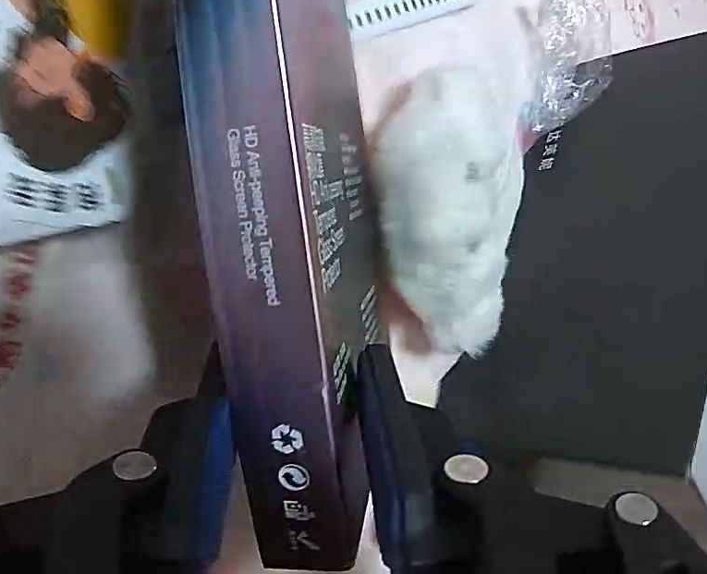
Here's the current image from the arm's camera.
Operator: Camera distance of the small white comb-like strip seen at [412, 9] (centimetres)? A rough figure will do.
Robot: About 19cm.
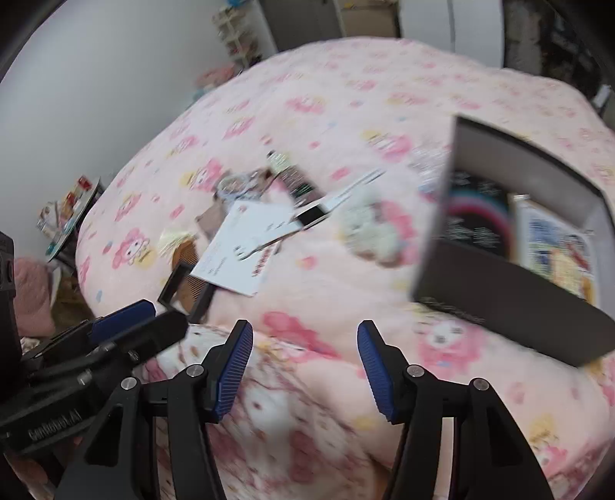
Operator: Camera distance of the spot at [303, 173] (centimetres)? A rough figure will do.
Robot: About 36cm.
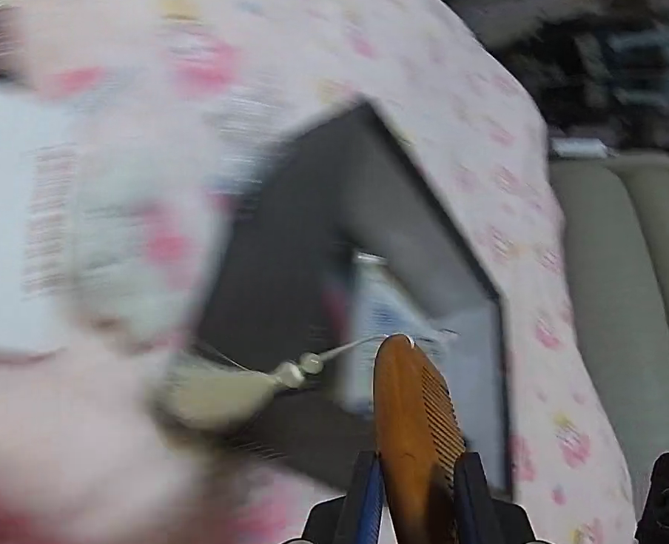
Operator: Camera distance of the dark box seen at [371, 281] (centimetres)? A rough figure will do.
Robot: About 39cm.
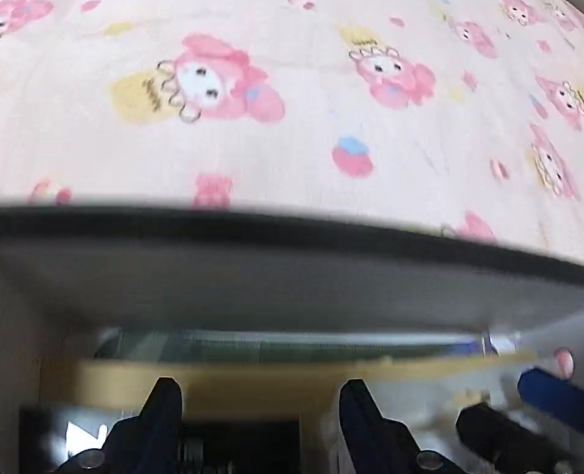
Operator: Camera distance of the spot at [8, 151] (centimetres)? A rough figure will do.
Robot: About 14cm.
